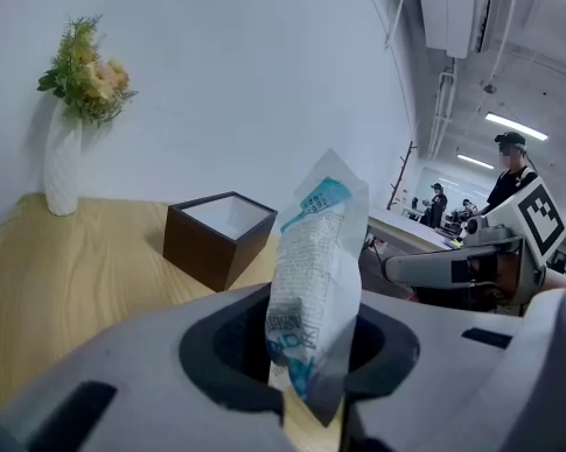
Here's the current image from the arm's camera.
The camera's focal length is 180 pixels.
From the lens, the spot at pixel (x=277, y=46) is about 38.7 centimeters away.
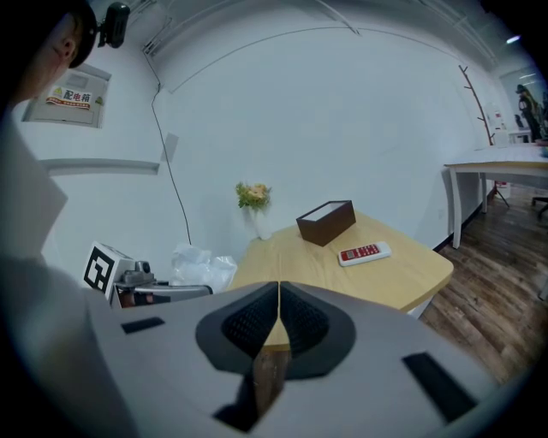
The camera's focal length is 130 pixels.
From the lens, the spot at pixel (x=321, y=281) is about 28.9 centimeters away.
